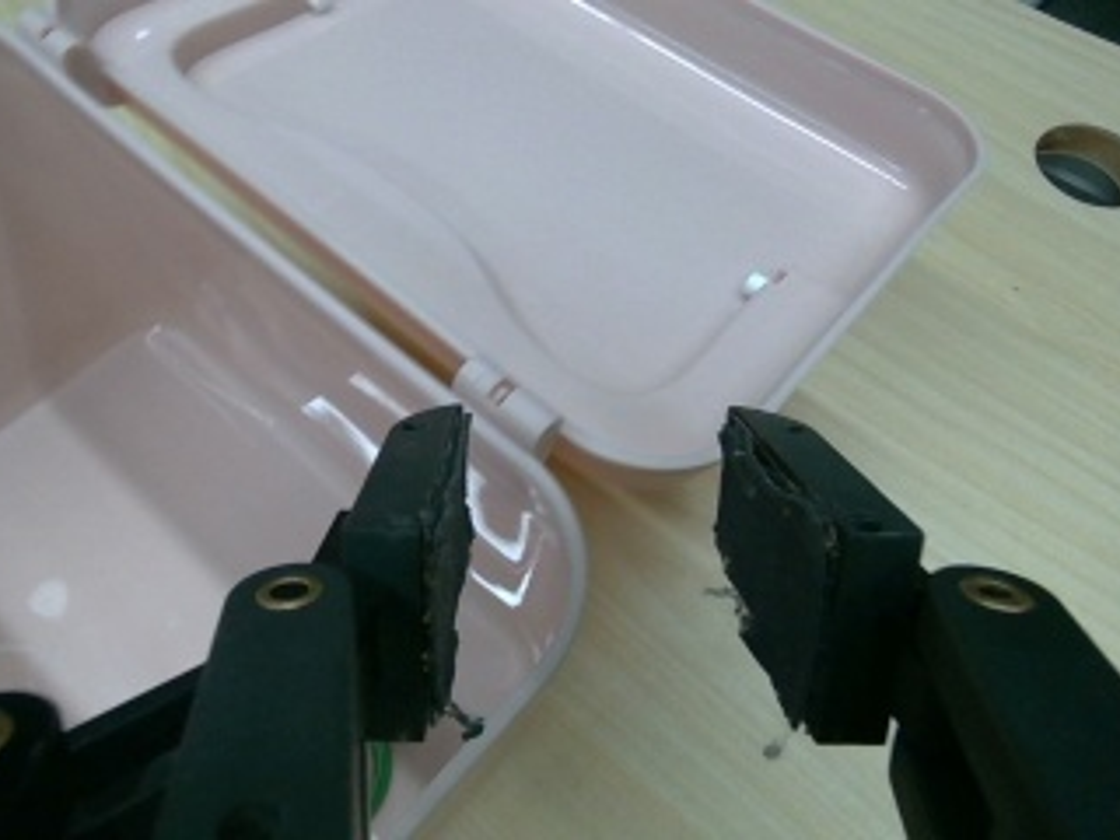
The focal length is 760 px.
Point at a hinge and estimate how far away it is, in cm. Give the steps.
Position in the image: (488, 393)
Edges: (459, 370), (552, 439)
Size in pixels = √((552 - 459)² + (439 - 370)²) = 116 px
Physical size ≈ 2.1 cm
Distance from the camera = focal length · physical size / size in pixels = 760 · 2.1 / 116 = 13.8 cm
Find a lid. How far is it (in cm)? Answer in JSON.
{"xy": [624, 187], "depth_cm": 20.8}
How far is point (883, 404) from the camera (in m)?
0.280
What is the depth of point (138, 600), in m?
0.247
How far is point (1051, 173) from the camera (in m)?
0.342
